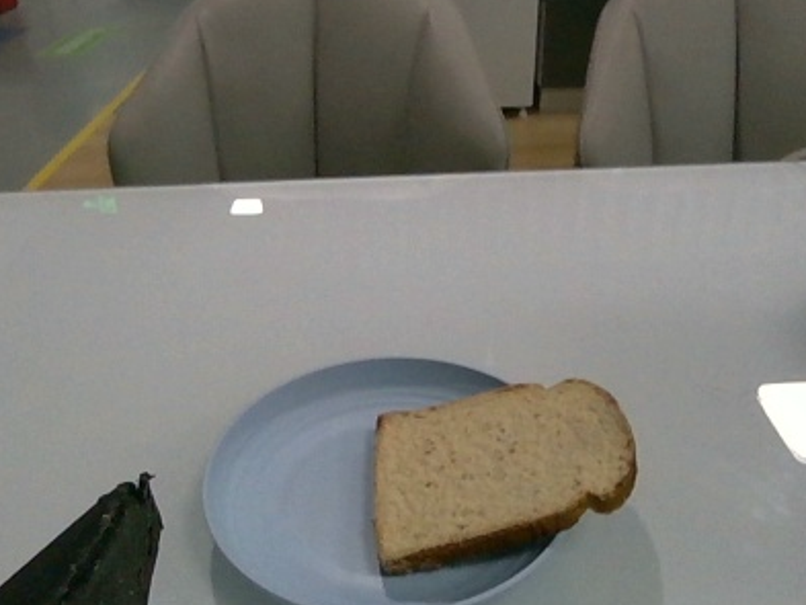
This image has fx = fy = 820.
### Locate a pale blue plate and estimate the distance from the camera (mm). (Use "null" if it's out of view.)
column 292, row 493, 450 millimeters

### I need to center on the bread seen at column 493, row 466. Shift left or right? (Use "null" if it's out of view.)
right

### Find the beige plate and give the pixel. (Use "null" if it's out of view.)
null

